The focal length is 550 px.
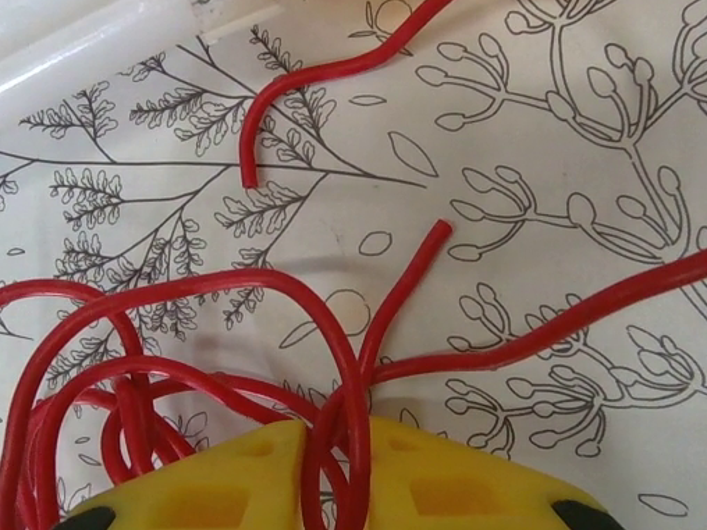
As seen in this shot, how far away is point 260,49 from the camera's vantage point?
0.339ft

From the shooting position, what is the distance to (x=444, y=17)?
0.312 feet

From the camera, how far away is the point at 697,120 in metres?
0.087

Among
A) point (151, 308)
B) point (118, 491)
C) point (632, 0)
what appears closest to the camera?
point (118, 491)

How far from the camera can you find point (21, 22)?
7.8cm

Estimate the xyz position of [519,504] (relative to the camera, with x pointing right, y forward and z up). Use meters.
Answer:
(0.019, 0.066, -0.028)

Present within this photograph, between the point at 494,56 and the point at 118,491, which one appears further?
the point at 494,56

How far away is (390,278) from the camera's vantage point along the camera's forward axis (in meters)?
0.098

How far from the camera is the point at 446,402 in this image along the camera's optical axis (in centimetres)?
9.7

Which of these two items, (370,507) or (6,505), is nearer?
(370,507)

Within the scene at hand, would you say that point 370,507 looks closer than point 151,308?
Yes

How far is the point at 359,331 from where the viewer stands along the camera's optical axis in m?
0.100

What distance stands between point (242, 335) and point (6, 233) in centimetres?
6.3

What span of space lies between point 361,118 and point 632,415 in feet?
0.221

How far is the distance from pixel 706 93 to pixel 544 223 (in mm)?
31

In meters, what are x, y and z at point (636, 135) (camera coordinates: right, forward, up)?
(0.046, 0.089, 0.021)

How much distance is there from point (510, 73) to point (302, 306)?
5.3 centimetres

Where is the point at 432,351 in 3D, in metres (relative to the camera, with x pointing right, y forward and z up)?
(0.014, 0.097, -0.015)

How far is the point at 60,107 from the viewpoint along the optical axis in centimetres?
11.5

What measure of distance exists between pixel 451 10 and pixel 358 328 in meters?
0.059

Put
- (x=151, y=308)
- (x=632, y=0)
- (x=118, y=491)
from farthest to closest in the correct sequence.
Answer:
1. (x=151, y=308)
2. (x=632, y=0)
3. (x=118, y=491)

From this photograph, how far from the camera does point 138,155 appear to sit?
11.0 centimetres

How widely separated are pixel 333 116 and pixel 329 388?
0.051 m
